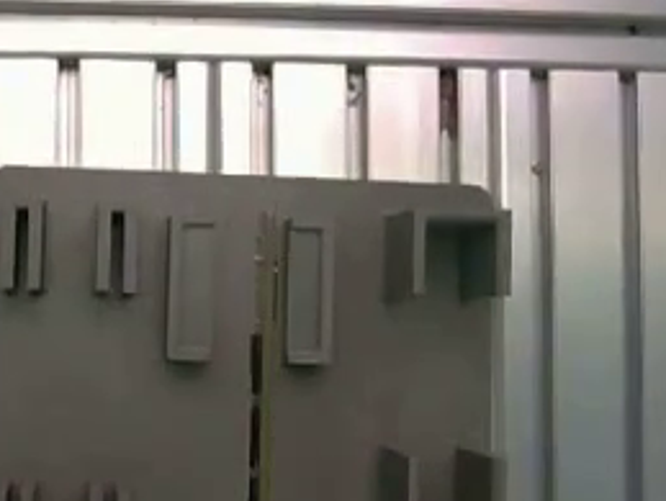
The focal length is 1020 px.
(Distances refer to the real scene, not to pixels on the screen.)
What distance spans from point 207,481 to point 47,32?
0.193 meters

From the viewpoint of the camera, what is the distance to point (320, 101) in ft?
1.406

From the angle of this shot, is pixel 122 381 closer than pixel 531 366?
Yes

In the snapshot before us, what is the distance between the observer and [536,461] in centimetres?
43.8

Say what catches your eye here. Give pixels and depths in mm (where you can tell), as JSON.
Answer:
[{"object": "green ram stick", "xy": [263, 430]}, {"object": "grey holder plate", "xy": [145, 430], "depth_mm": 395}]

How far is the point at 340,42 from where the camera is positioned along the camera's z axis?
432 millimetres

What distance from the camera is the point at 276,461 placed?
0.406 m

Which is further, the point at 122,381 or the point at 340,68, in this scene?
the point at 340,68

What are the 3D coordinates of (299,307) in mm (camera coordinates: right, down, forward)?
(-14, 23, 406)

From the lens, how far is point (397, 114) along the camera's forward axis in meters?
0.436

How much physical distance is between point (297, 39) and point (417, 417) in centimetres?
16.4

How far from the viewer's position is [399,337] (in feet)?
1.383

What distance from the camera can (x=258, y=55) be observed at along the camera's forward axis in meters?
0.424

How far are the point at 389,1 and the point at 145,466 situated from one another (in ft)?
0.712

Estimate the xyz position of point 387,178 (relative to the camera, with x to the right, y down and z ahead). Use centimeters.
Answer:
(2.1, -3.0, 43.2)

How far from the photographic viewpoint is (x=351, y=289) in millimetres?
418

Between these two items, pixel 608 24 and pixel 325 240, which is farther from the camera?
pixel 608 24

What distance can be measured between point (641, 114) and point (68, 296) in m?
0.256
